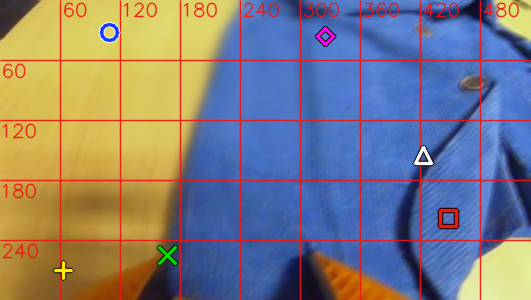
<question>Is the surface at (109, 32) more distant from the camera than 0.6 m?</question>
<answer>No.</answer>
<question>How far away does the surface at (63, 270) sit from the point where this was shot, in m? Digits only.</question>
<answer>0.143</answer>
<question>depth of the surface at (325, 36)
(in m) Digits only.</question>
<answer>0.272</answer>
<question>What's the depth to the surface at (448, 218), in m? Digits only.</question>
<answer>0.158</answer>
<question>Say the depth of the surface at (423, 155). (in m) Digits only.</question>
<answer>0.191</answer>
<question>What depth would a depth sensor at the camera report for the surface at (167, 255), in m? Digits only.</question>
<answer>0.156</answer>
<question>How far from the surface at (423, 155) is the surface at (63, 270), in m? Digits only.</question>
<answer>0.230</answer>
